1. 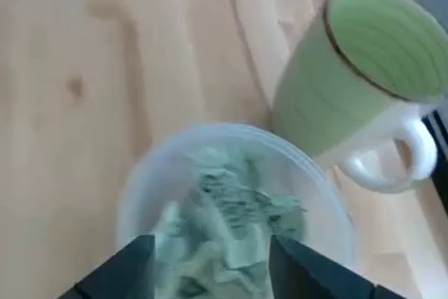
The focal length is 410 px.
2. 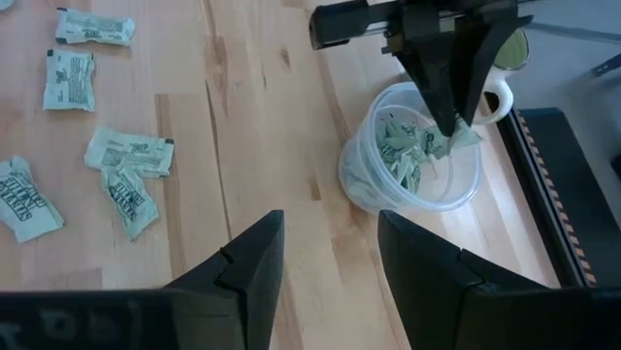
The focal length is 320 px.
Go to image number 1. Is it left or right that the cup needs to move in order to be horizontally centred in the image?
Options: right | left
left

